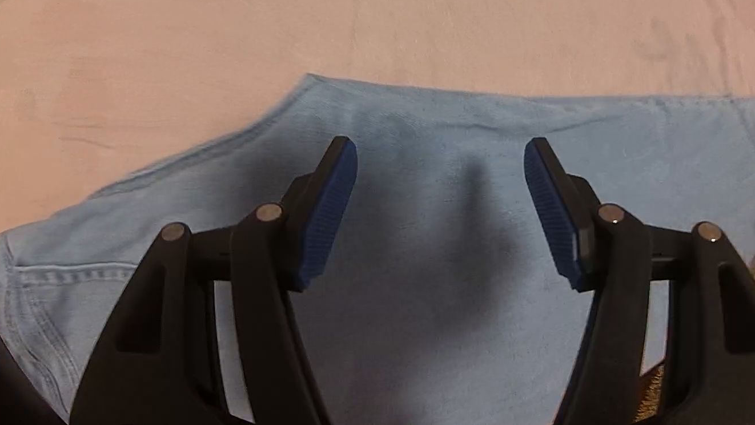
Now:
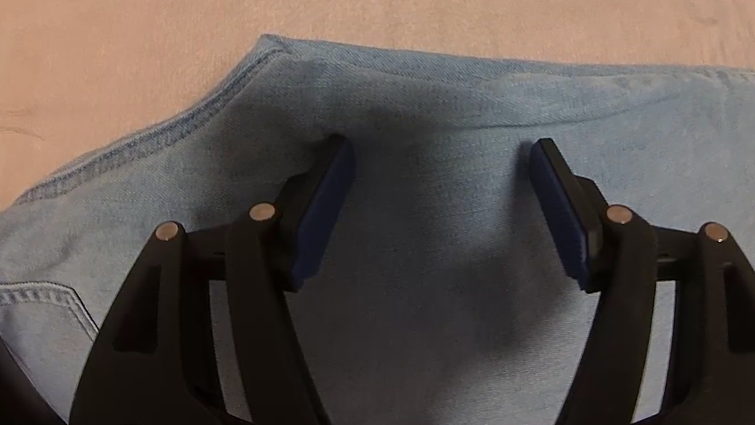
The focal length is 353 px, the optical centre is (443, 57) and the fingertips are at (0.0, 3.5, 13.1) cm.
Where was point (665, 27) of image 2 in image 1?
[612, 67]
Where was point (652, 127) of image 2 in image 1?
[593, 145]
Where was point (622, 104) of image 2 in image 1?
[566, 128]
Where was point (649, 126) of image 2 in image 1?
[590, 145]
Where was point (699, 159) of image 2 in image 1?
[638, 171]
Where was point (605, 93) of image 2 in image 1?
[555, 115]
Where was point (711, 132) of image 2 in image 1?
[650, 150]
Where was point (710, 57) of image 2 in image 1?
[655, 89]
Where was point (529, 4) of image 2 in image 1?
[500, 55]
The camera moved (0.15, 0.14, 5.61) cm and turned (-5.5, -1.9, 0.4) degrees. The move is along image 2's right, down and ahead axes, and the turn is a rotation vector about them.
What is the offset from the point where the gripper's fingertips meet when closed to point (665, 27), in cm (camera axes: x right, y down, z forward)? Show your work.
Same point in image 1: (612, 67)
Lens distortion: too large to triangulate
Depth by eye ≈ 18.1 cm
Right of the camera ≈ 13.3 cm
Down from the camera ≈ -1.8 cm
Offset = (right, down, depth) - fingertips = (13.3, -1.8, 18.1) - (0.0, 3.5, 13.1) = (13.3, -5.3, 5.0) cm
Is that point where the fingertips would close? no
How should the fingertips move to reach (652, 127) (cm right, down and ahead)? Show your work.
Same point in image 1: (593, 145)
Lens distortion: too large to triangulate
Depth by eye ≈ 14.1 cm
Right of the camera ≈ 9.7 cm
Down from the camera ≈ 3.3 cm
Offset = (right, down, depth) - fingertips = (9.7, 3.3, 14.1) - (0.0, 3.5, 13.1) = (9.7, -0.2, 1.0) cm
Is that point where the fingertips would close? no
